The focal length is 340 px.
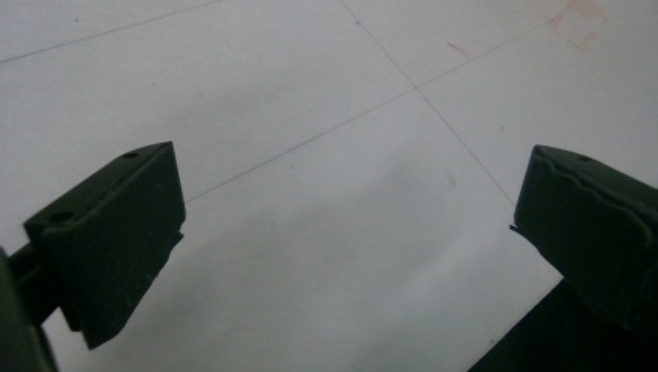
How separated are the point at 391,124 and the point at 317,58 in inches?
1.97

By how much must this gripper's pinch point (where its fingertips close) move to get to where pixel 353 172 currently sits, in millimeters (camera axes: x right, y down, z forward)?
(5, -1, 36)

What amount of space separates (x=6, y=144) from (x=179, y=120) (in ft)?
0.202

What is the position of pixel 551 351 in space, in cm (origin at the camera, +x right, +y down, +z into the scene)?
(8.5, 6.3, 12.8)

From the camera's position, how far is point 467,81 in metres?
0.177

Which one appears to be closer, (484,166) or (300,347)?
(300,347)

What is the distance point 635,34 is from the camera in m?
0.217

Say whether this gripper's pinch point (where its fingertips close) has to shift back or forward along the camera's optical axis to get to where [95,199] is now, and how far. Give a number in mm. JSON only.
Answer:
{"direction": "back", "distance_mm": 47}

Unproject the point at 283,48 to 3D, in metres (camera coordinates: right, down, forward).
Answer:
(-0.023, -0.068, 0.165)

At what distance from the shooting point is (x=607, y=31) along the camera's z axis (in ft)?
0.701

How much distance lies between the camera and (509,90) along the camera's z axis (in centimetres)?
17.9

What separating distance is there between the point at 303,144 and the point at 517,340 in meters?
0.114

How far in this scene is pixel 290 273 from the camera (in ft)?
0.403

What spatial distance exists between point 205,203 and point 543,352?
5.54 inches

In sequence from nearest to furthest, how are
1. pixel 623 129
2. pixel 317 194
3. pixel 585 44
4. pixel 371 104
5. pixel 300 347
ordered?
1. pixel 300 347
2. pixel 317 194
3. pixel 371 104
4. pixel 623 129
5. pixel 585 44

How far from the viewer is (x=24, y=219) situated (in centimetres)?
11.5

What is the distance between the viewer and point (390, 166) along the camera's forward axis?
14.8 cm

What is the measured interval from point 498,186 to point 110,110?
17.1cm

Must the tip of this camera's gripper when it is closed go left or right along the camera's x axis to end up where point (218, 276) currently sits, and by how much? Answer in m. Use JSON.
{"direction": "left", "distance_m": 0.044}

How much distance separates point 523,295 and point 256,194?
11.4 centimetres

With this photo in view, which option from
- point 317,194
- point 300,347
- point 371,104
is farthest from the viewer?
point 371,104

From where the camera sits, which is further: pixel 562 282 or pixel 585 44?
pixel 585 44

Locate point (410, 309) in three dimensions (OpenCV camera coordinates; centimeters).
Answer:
(3.0, 4.6, 12.4)

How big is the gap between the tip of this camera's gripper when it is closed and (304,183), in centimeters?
3.4

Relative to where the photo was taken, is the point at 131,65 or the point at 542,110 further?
the point at 542,110

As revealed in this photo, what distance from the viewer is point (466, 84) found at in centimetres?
17.5

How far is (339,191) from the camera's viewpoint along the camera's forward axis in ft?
0.457
